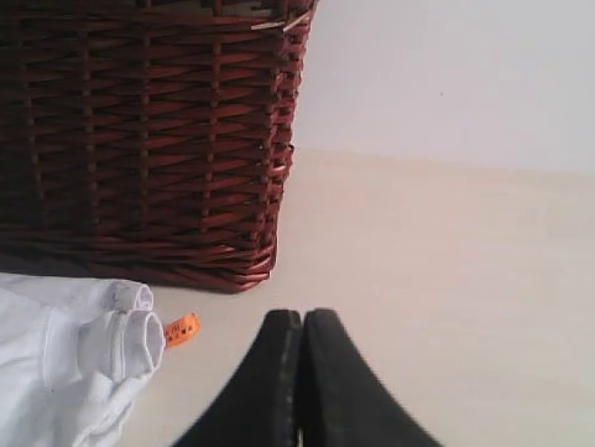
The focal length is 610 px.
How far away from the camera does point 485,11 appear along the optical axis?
0.591 metres

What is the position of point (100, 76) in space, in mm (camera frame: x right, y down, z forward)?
(-119, -89, 367)

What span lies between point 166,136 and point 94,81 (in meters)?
0.054

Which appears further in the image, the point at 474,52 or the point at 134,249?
the point at 474,52

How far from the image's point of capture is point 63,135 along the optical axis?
39.1 centimetres

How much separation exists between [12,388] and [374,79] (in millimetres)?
452

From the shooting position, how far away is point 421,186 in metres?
0.627

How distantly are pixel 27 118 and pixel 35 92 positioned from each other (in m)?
0.020

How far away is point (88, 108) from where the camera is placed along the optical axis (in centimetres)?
37.9

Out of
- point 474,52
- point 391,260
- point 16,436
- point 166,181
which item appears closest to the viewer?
point 16,436

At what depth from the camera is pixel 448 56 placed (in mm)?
621

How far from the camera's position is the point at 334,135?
68.4cm

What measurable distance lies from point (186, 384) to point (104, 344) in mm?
63

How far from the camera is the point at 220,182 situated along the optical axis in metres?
0.411

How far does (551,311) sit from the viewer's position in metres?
0.463

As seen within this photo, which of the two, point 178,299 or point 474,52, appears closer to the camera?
point 178,299

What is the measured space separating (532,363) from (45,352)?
1.018 feet

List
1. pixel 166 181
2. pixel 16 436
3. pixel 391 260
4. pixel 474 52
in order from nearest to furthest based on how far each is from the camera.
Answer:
pixel 16 436, pixel 166 181, pixel 391 260, pixel 474 52

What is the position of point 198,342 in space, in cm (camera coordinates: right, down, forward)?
(-6.4, 7.7, 40.4)

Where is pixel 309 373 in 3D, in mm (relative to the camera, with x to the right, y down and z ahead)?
(2, 23, 96)

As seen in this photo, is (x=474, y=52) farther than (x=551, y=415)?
Yes

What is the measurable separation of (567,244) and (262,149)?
309mm

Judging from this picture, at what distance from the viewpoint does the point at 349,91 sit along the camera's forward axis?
65.3 centimetres
